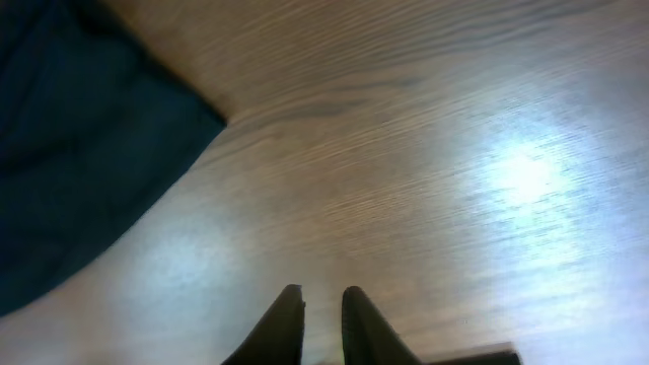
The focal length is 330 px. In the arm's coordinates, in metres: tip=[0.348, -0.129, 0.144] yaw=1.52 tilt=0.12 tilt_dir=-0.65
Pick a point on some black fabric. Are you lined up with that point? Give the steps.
Black fabric: at (109, 128)
Spot straight below the gripper: (338, 120)
Offset right in the picture ≈ -0.168 m
Offset up in the picture ≈ -0.010 m
Picture right, in the arm's axes = (cos(yaw), sin(yaw)) = (cos(1.52), sin(1.52)) = (0.051, 0.999)
Picture up, in the arm's axes = (-sin(yaw), cos(yaw)) = (-0.999, 0.051)
Move = offset right · picture right + offset up · picture up = -0.168 · (0.051, 0.999) + (-0.010) · (-0.999, 0.051) = (0.001, -0.168) m
Target = tip + move = (0.348, -0.129) + (0.001, -0.168) = (0.349, -0.297) m
Length of the move = √(0.001² + (-0.168)²) = 0.168 m
Lined up (within 0.02 m)? 0.168 ≥ 0.02, so no
